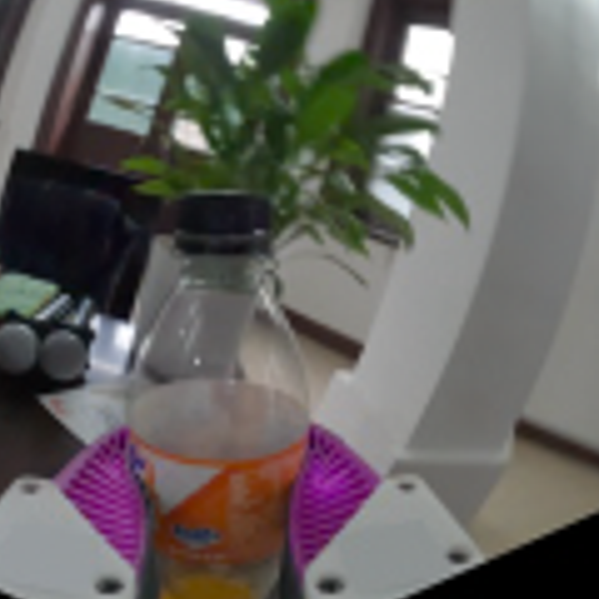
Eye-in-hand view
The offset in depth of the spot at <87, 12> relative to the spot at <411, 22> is -0.50 m.
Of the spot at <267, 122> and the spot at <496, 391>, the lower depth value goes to the spot at <267, 122>.
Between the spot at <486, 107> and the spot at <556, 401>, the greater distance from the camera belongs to the spot at <556, 401>.
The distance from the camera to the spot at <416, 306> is 1.24 m.
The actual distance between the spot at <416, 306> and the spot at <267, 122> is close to 0.83 m.
